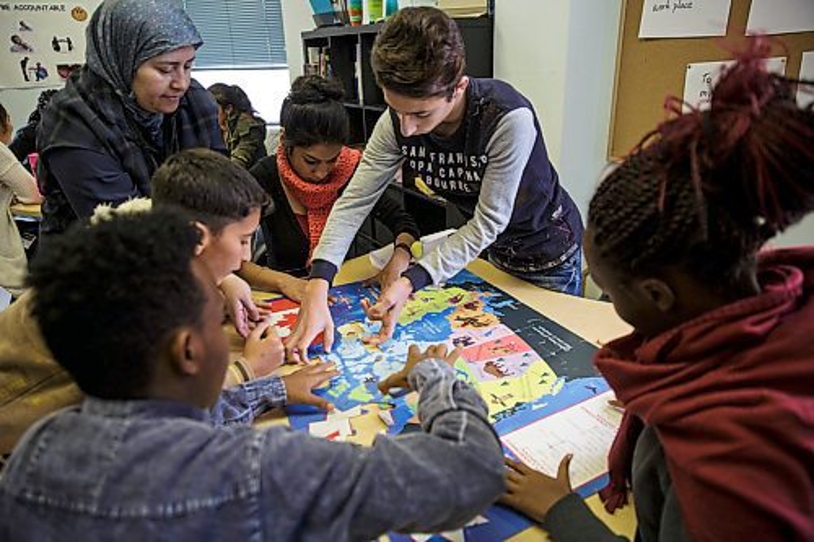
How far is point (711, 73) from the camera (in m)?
1.877
